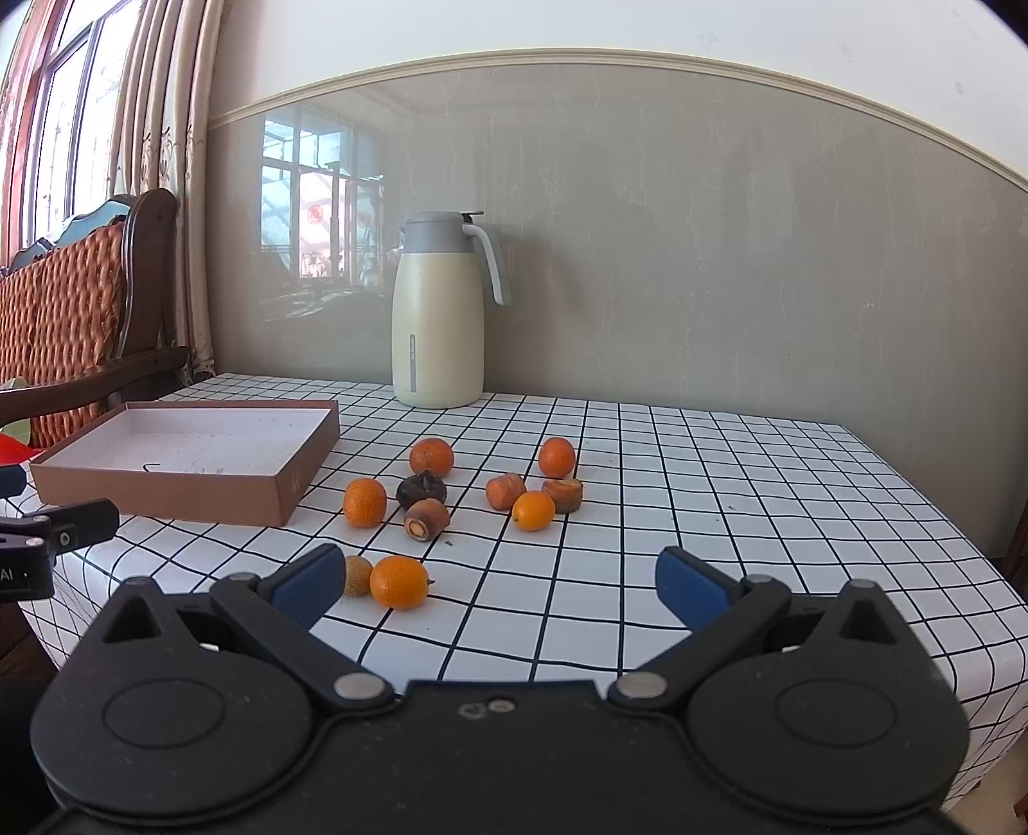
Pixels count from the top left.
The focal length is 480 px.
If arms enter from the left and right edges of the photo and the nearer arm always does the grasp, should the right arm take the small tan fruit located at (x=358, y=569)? no
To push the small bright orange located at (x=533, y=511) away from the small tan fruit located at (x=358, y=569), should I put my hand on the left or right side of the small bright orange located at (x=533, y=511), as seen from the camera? left
